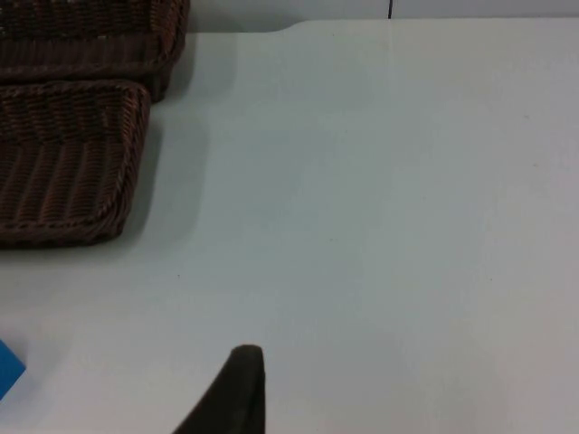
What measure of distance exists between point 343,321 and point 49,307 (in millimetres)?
242

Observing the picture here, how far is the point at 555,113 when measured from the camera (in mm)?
581

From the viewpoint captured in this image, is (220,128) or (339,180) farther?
(220,128)

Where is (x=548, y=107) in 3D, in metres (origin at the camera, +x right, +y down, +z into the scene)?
(0.274, -0.133, 0.587)

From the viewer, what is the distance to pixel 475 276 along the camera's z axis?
457 mm

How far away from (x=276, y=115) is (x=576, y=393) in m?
0.387

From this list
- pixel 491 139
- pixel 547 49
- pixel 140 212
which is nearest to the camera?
pixel 140 212

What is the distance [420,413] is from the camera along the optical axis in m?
0.387

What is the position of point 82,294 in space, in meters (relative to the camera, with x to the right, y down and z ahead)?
(-0.173, 0.052, 0.466)

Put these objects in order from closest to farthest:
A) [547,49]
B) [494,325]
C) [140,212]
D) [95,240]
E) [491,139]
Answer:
1. [494,325]
2. [95,240]
3. [140,212]
4. [491,139]
5. [547,49]

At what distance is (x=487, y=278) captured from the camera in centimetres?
45.5

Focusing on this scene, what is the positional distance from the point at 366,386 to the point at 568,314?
0.170 metres

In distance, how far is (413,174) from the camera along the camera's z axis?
0.536 meters

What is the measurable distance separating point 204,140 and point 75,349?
0.253 meters

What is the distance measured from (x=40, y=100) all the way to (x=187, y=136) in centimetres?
14.6

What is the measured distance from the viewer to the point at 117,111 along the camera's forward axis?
0.551 m

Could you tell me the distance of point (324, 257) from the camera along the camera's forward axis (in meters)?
0.477

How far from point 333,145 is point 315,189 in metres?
0.065

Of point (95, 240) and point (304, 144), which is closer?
point (95, 240)

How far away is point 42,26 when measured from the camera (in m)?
0.691

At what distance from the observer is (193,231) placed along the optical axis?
50.3 centimetres

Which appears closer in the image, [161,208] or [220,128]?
[161,208]

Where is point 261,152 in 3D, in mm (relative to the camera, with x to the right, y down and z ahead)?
(-28, -83, 566)
